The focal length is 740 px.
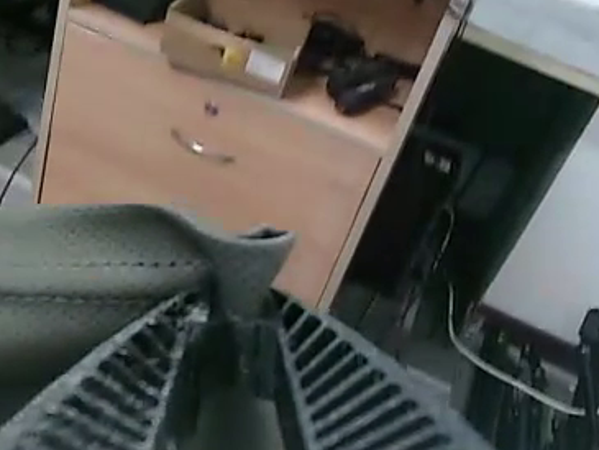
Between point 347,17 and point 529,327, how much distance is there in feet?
2.647

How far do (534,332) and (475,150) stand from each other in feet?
1.530

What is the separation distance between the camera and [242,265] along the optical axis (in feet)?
0.435

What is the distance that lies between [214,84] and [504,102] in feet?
1.756

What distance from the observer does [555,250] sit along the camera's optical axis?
1.481m

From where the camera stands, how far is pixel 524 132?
1287 millimetres

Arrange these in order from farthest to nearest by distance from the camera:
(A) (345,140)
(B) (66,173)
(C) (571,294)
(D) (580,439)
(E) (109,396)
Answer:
(C) (571,294), (D) (580,439), (B) (66,173), (A) (345,140), (E) (109,396)

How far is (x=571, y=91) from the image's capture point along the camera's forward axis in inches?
48.00

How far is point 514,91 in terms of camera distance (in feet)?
4.097

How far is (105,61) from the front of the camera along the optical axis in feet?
3.401

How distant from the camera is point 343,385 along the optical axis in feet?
0.332

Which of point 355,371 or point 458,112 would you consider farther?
point 458,112

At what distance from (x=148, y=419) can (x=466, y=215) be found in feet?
4.445

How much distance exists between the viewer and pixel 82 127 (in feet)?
3.636

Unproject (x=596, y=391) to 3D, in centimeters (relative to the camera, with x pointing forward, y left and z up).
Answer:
(138.9, -53.8, -30.0)

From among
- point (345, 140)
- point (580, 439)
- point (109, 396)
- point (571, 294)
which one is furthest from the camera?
point (571, 294)

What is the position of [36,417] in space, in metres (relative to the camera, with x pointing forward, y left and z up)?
(0.092, 0.032, -0.023)

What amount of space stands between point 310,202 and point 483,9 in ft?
1.365

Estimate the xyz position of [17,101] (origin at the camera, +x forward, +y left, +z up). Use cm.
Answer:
(170.3, 65.2, 28.6)

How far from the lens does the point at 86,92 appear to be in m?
1.073

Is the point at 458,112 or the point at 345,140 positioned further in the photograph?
the point at 458,112

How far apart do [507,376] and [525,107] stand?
21.72 inches

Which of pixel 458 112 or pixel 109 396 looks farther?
pixel 458 112
